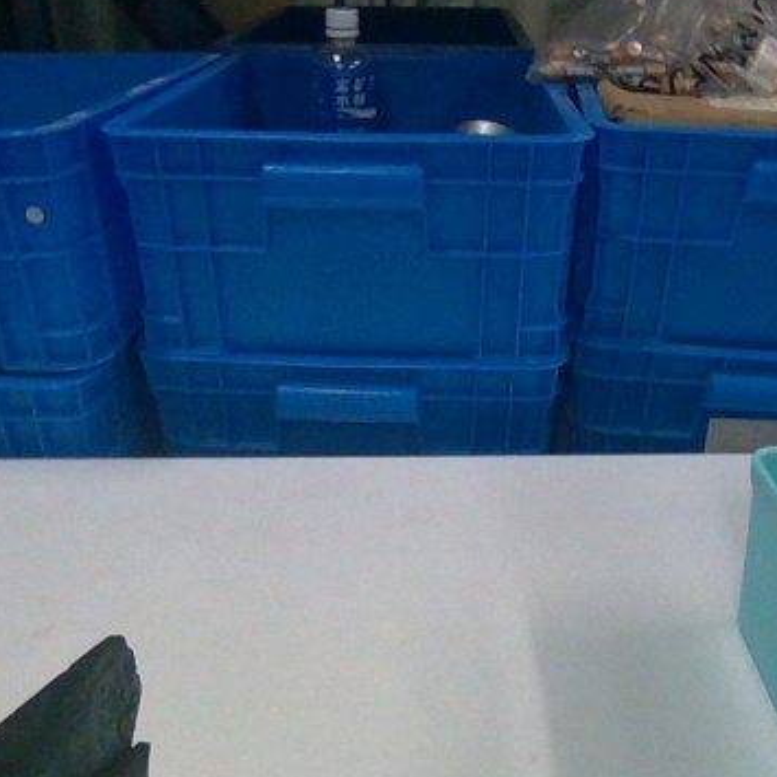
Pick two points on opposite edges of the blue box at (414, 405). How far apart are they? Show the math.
True size ≈ 29.5 cm
Endpoints: (159, 399), (553, 409)
Size in the image = √((553 − 159)² + (409 − 399)²) = 394 px
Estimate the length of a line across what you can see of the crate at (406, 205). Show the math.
True size ≈ 29.2 cm
Endpoints: (132, 205), (572, 205)
Size in the image = 572 − 132 = 440 px
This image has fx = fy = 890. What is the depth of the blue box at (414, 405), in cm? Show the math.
Depth = focal length × true size ÷ size in the image = 890 × 29.5 ÷ 394 = 66.6 cm
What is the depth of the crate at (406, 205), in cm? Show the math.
Depth = focal length × true size ÷ size in the image = 890 × 29.2 ÷ 440 = 59.1 cm
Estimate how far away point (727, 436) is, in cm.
70.2
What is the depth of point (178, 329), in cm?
63.3
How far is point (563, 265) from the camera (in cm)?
61.4
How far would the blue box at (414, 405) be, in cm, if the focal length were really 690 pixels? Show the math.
Depth = focal length × true size ÷ size in the image = 690 × 29.5 ÷ 394 = 51.7 cm
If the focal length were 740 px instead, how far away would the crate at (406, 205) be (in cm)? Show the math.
Depth = focal length × true size ÷ size in the image = 740 × 29.2 ÷ 440 = 49.1 cm
